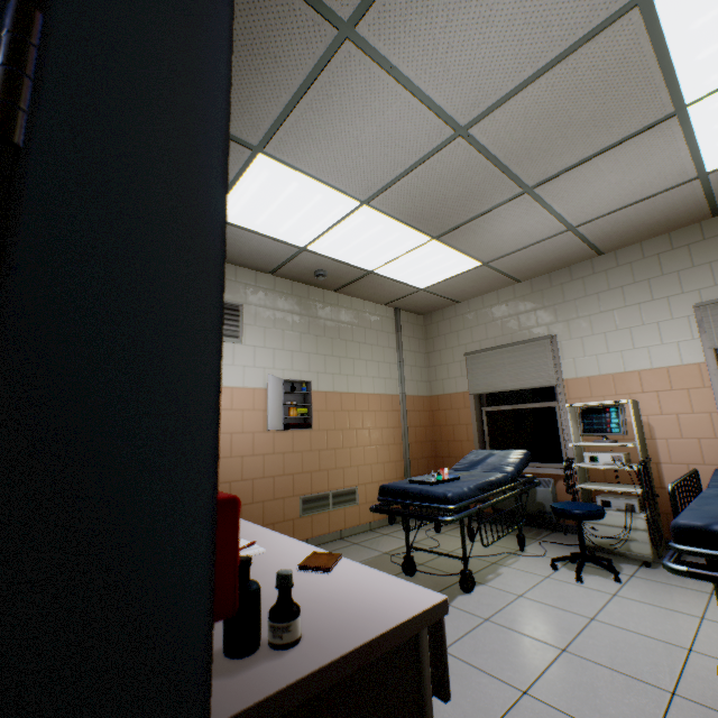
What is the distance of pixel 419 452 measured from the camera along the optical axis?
5750mm

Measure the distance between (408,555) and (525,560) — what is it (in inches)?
48.1

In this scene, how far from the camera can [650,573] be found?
10.2ft

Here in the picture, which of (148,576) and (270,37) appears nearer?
(148,576)

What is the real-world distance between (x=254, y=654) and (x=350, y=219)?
3.29 meters

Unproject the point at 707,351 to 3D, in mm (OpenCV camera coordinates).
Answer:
(3476, -73, 3582)

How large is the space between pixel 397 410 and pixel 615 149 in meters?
3.98

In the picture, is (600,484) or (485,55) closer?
(485,55)

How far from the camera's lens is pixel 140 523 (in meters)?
0.36

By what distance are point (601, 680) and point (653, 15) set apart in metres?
3.40

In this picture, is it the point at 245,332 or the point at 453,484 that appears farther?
the point at 245,332

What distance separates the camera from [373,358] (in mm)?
5445

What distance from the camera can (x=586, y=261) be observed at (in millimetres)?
4512

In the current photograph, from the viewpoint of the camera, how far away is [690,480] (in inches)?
97.4

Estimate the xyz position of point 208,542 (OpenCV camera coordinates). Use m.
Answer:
(-0.17, 0.20, 0.40)

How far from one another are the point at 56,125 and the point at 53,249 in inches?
5.4

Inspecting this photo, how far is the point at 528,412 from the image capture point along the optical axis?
16.4ft

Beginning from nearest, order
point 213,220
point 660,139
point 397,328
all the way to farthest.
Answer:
point 213,220
point 660,139
point 397,328

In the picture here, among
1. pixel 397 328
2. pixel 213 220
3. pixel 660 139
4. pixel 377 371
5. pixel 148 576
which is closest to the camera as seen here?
pixel 148 576

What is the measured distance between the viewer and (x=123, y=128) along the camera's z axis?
1.36 ft

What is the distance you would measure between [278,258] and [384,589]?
3.69m

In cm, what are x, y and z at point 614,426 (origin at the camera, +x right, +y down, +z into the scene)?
(258, 69, 362)

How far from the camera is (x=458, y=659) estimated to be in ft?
6.84
